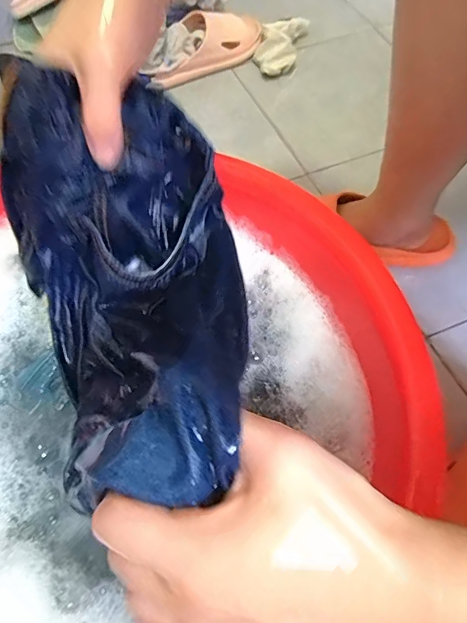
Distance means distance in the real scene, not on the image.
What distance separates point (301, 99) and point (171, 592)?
77.9 cm

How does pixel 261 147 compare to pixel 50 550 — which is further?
pixel 261 147

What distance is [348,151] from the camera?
2.246 ft

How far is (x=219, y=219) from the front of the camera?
0.32 meters

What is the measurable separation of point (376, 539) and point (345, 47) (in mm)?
895

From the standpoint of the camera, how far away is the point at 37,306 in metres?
0.42

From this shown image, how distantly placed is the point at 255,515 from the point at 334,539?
1.15 inches

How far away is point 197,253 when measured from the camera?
32.0 cm

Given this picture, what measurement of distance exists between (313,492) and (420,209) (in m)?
0.42

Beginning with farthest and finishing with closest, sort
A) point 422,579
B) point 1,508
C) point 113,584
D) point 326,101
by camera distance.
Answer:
point 326,101
point 1,508
point 113,584
point 422,579

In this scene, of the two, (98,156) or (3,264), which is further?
(3,264)

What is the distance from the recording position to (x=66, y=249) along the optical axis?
0.31m

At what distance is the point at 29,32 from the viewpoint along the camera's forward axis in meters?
0.77

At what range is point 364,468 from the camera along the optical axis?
332mm

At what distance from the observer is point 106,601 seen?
289 mm

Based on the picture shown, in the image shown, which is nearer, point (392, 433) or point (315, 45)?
point (392, 433)

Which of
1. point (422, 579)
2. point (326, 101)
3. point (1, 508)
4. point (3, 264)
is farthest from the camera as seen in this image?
point (326, 101)

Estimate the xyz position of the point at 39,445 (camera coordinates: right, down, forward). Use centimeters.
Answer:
(-15.9, 10.9, 35.9)

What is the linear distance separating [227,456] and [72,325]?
0.20 m

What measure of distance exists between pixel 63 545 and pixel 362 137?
676 millimetres

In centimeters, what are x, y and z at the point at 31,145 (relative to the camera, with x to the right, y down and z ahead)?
(-11.8, -9.7, 25.7)

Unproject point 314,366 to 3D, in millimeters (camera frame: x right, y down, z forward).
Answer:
(71, 48, 386)

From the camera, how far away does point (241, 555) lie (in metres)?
0.16
